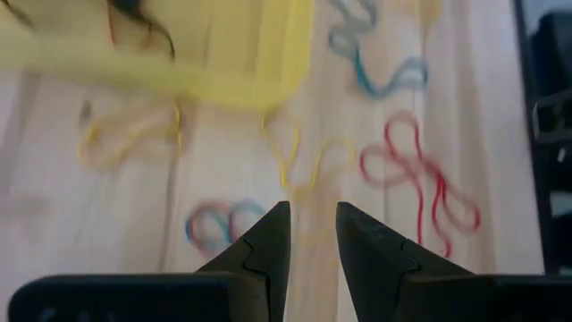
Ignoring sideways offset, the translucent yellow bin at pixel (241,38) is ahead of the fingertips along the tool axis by 19.4 centimeters.
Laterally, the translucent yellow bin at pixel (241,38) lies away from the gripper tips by 5.4 centimeters to the left.
